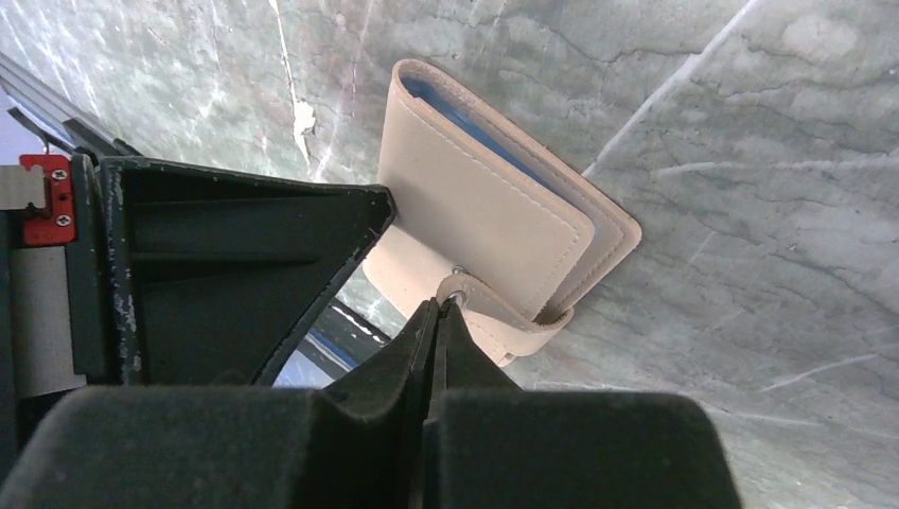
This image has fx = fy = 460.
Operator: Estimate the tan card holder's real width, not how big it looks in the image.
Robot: 8cm
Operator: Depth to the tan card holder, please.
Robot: 13cm
